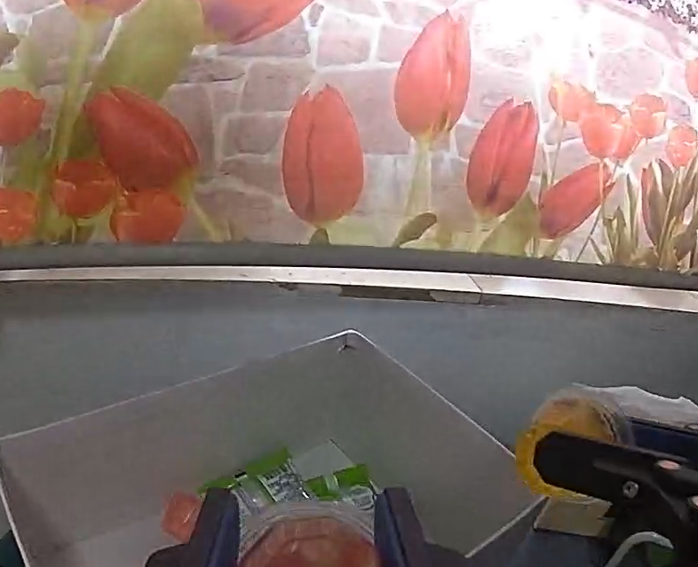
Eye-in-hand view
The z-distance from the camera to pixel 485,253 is 454 millimeters.
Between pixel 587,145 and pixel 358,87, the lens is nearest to pixel 358,87.
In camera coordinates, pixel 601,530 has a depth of 408 millimeters.
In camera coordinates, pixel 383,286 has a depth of 501 millimeters.
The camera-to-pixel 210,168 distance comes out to 373 millimeters.
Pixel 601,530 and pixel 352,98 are 409 millimeters apart.
